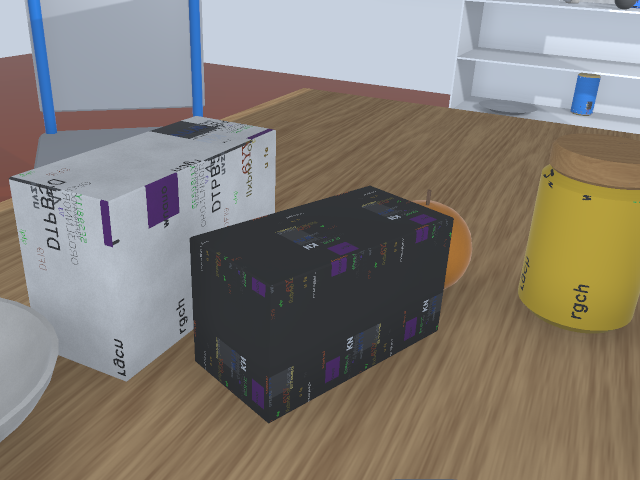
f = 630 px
From where this photo was taken, how far away is the spot at pixel 336,237?
A: 0.321 metres
B: 0.182 metres
C: 0.996 metres
D: 0.565 metres
A

How far into the scene is the box near 135,233, counting from the camera?
A: 0.307 metres
B: 0.584 metres
A

Is it the case that the spot at pixel 76,74 is closer to the camera than the jar near 585,235?
A: No
B: Yes
A

Is the spot at pixel 218,258 or is the spot at pixel 183,309 the farther one from the camera?
A: the spot at pixel 218,258
B: the spot at pixel 183,309
B

What is the depth value of the spot at pixel 143,330?
A: 0.158 metres
B: 0.691 metres
C: 0.330 metres
C

How far do you reckon the jar near 585,235 is from the box near 135,233?
A: 0.139 metres
B: 0.247 metres
C: 0.044 metres
D: 0.078 metres
B

Roughly how far is the spot at pixel 593,214 from the spot at pixel 218,258 in the actual scene?
A: 0.211 metres
B: 0.358 metres
A

